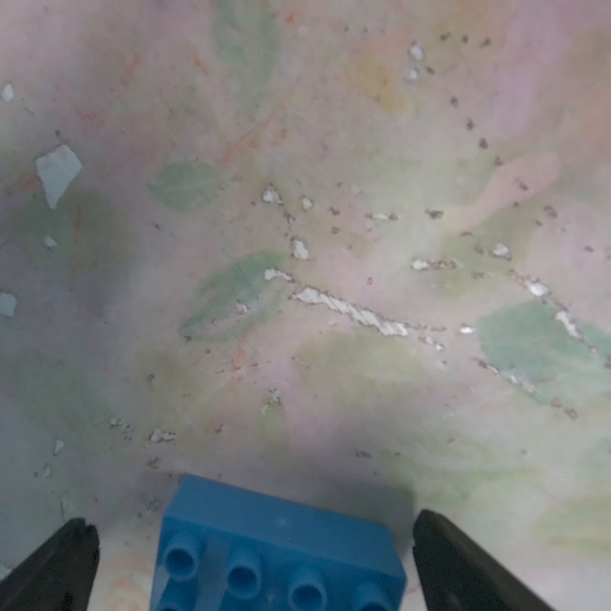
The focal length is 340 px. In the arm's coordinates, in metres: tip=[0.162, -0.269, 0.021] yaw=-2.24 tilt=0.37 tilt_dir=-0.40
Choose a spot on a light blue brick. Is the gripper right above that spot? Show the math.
Light blue brick: pixel (279, 551)
Spot straight below the gripper: (254, 521)
Gap right in the picture ≈ 0.007 m
Gap up in the picture ≈ -0.001 m
Picture right, in the arm's axes = (cos(yaw), sin(yaw)) = (cos(-2.24), sin(-2.24)) = (-0.620, -0.784)
Picture up, in the arm's axes = (-sin(yaw), cos(yaw)) = (0.784, -0.620)
Move = gap right × picture right + gap up × picture up = 0.007 × (-0.620, -0.784) + (-0.001) × (0.784, -0.620) = (-0.005, -0.005) m
Goal = tip + move = (0.162, -0.269) + (-0.005, -0.005) = (0.157, -0.274) m
Distance to move = √((-0.005)² + (-0.005)²) = 0.007 m
Lined up (within 0.02 m)? 0.007 < 0.02, so yes
